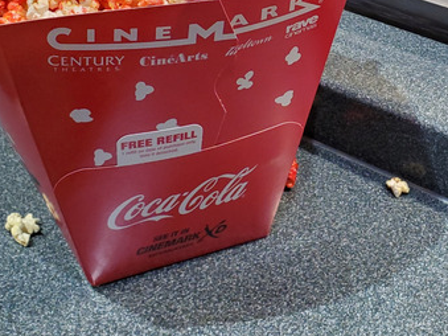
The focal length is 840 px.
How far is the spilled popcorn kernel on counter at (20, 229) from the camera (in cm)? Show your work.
Opposite edges: (4, 227), (41, 227)
Actual size ≈ 4.2 cm
Size in the image = 41 - 4 = 37 px
Distance from the camera = focal length * actual size / size in the image = 840 * 4.2 / 37 = 95.4 cm
